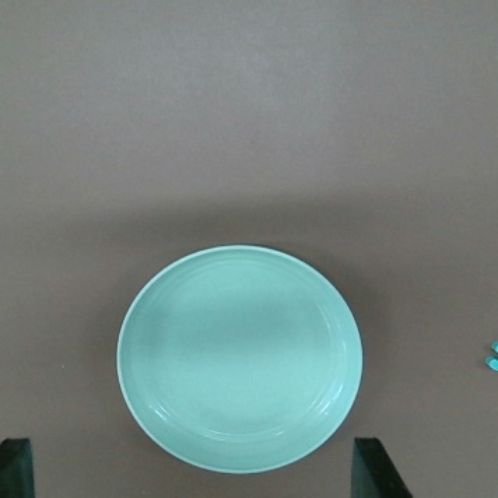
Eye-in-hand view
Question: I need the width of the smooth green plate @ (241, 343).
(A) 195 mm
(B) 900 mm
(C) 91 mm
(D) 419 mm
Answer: A

